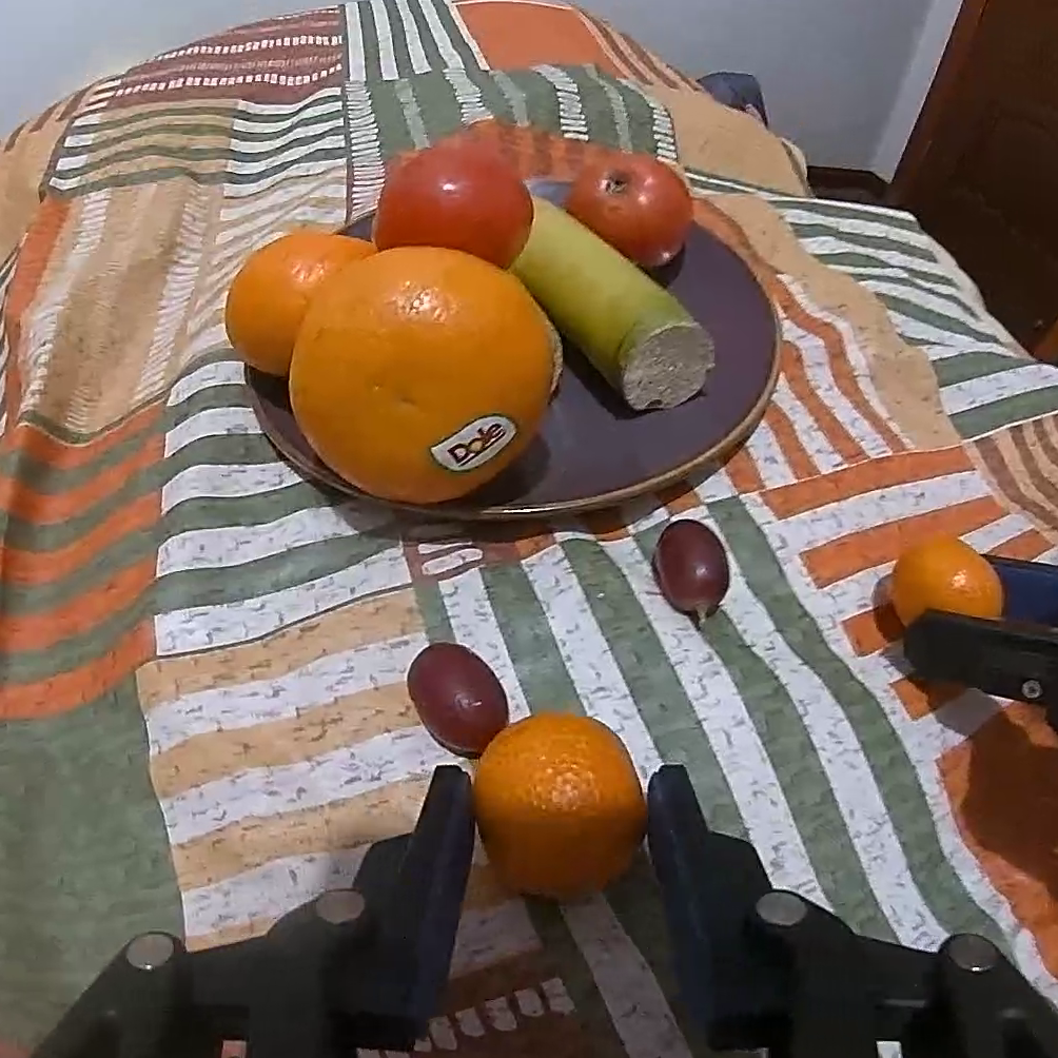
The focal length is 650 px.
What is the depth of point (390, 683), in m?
0.156
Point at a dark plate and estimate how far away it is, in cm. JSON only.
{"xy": [594, 452], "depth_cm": 19.0}
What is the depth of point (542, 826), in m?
0.110
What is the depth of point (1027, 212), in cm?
120.7
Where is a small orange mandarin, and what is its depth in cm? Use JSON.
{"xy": [560, 799], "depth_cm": 11.1}
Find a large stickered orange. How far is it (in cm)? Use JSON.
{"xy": [425, 361], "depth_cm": 13.2}
